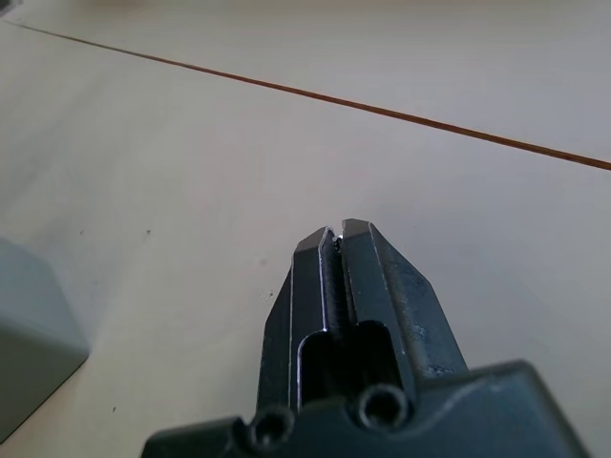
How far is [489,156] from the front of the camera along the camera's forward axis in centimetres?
12.5

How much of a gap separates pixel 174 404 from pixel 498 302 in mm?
97

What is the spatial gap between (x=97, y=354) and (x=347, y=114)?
136 millimetres

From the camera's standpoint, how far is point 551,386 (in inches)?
3.21

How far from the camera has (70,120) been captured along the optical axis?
26.2 cm

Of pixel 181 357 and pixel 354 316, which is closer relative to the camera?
pixel 354 316

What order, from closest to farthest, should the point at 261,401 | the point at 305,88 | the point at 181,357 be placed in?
1. the point at 261,401
2. the point at 181,357
3. the point at 305,88

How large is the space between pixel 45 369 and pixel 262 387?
104 mm

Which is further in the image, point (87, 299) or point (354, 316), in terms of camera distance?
point (87, 299)

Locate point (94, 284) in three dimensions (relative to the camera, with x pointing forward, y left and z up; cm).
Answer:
(15.6, 8.9, -2.5)

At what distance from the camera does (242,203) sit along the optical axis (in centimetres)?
15.3

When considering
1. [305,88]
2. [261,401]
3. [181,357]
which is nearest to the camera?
[261,401]

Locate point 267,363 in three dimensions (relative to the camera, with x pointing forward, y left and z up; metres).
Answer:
(0.063, 0.006, -0.024)

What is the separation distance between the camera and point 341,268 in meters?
0.078

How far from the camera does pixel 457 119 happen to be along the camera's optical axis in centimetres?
13.8

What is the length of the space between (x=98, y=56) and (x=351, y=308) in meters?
0.347

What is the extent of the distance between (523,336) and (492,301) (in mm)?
11

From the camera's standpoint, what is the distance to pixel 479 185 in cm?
12.0

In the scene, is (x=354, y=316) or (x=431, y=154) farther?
(x=431, y=154)

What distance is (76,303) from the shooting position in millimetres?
152

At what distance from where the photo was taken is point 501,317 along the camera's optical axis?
3.66 inches

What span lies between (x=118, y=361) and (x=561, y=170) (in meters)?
0.159

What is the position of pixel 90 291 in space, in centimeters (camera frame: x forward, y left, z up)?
(15.3, 8.9, -2.8)
